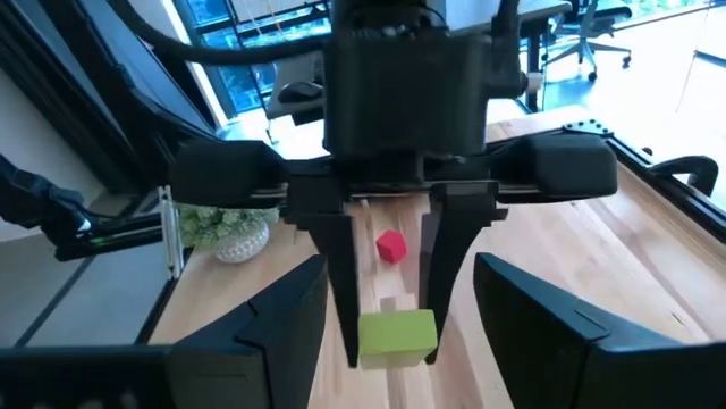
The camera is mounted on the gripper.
### Would the red block remain out ahead of the end effector after it moves 600 mm forward?
Nope

